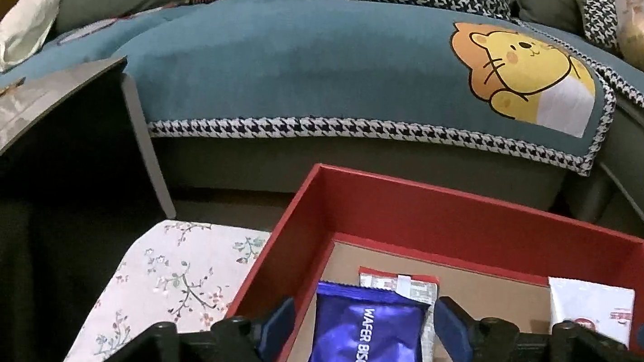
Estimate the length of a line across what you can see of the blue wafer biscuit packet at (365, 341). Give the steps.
Physical span ≈ 6.5 cm
Endpoints: (313, 338), (420, 345)
Span in pixels = √((420 − 313)² + (345 − 338)²) = 107 px
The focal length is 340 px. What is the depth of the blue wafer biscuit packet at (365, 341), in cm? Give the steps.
Distance from the camera = focal length × physical span ÷ span in pixels = 340 × 6.5 ÷ 107 = 20.7 cm
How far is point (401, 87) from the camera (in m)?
0.383
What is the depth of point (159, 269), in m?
0.248
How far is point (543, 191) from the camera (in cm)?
51.2
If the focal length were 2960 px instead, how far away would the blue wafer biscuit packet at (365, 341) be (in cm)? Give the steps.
Distance from the camera = focal length × physical span ÷ span in pixels = 2960 × 6.5 ÷ 107 = 179.8 cm
